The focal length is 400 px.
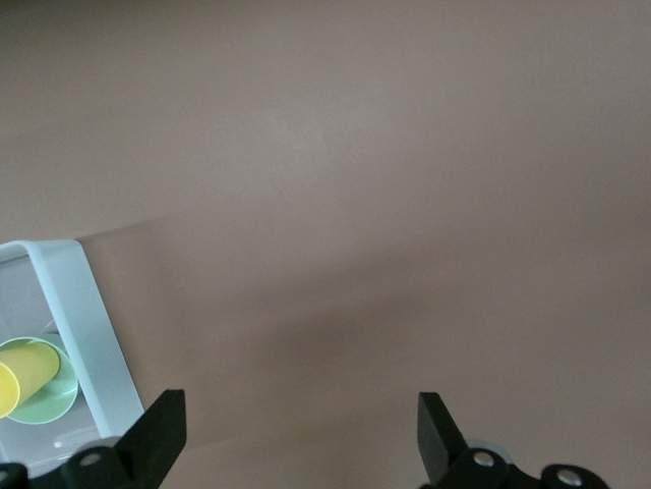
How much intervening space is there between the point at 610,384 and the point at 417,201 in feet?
1.300

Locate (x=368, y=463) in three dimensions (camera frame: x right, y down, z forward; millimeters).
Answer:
(60, 320, 586)

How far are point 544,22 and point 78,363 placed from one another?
71.0 cm

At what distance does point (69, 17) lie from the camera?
1.624ft

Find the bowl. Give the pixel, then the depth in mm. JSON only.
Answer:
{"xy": [59, 391], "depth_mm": 514}

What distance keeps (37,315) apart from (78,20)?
396mm

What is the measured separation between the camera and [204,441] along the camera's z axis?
578mm

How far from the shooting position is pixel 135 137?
51.6 cm

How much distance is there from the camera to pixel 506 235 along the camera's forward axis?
539 millimetres

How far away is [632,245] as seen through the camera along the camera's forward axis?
1.781 feet

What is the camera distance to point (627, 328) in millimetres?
560

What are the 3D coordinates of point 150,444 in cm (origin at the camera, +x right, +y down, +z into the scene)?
(-5.6, 6.1, 12.2)

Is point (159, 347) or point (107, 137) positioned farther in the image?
point (159, 347)

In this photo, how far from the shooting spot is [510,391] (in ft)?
1.878

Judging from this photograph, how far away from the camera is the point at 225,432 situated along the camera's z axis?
1.890 ft

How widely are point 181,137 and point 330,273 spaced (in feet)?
0.878

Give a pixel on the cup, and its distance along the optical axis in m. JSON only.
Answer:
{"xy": [22, 373], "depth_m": 0.454}
